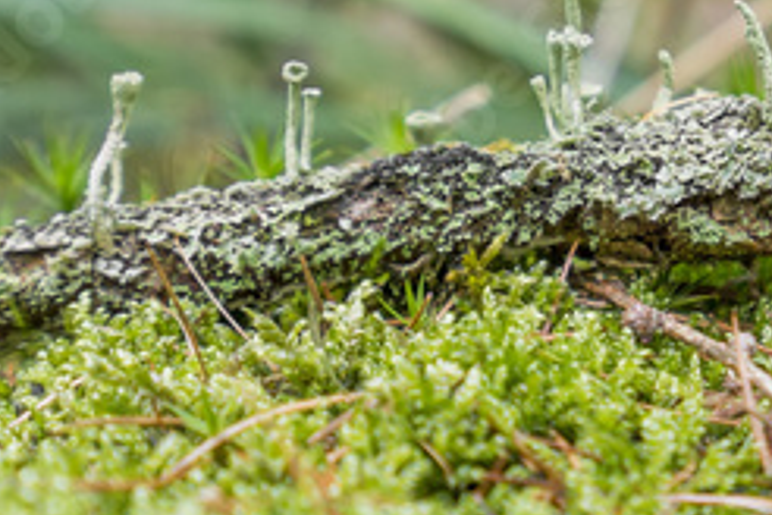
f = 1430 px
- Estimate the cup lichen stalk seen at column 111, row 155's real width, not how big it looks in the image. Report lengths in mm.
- The cup lichen stalk seen at column 111, row 155: about 3 millimeters.
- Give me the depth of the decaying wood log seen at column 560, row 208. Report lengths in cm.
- The decaying wood log seen at column 560, row 208 sits about 17.8 centimeters away.
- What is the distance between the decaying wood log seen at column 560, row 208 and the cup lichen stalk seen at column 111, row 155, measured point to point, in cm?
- It comes to 5.8 centimeters.
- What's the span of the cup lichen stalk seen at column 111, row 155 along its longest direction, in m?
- Roughly 0.022 meters at its longest.
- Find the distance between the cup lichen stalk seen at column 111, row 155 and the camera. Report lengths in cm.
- Depth: 18.3 centimeters.
